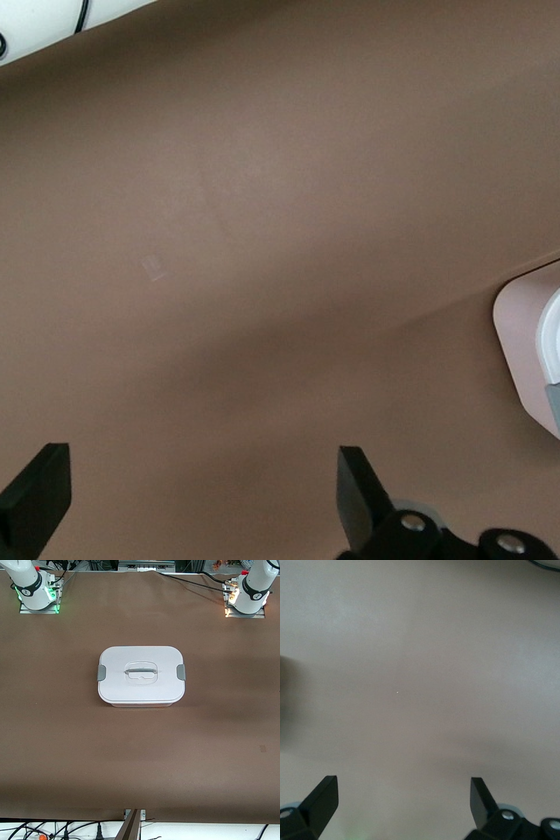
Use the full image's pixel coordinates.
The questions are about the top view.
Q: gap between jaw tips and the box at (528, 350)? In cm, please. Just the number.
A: 42.5
